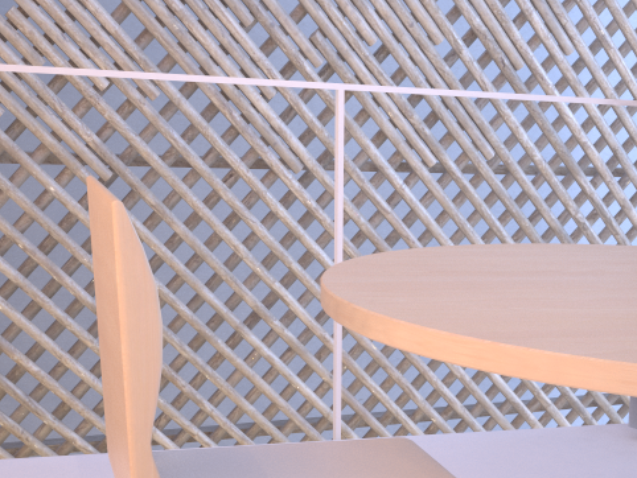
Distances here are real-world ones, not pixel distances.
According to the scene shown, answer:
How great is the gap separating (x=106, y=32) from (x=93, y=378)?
2.88ft

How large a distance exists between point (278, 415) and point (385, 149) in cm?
115

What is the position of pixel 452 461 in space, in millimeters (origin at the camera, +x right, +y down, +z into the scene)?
(186, 304, 1518)

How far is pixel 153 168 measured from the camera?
10.3 feet

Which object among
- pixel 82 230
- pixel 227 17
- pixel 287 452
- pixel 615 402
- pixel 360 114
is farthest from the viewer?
pixel 82 230

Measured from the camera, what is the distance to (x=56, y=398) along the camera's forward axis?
4.40 meters

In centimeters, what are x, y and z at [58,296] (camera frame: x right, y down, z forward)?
(-98, 23, 437)

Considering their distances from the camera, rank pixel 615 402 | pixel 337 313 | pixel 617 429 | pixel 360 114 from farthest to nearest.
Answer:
pixel 615 402 > pixel 360 114 > pixel 617 429 > pixel 337 313

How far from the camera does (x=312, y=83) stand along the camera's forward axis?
1.57 meters

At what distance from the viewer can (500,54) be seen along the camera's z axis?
3.46 m

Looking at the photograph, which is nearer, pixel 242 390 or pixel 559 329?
pixel 559 329

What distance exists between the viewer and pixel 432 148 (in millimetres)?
3427

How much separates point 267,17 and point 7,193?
2.71 ft

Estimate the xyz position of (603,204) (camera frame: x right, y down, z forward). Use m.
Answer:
(0.93, -0.12, 3.66)

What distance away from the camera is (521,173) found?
139 inches

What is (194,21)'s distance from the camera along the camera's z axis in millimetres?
3145

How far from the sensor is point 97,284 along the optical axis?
2.57 ft

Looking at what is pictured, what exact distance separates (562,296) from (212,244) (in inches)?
99.3

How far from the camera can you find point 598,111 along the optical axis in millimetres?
3612

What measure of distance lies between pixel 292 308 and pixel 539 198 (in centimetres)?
88

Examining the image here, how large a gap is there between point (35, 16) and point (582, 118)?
255cm

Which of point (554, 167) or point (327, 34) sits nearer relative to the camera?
point (327, 34)
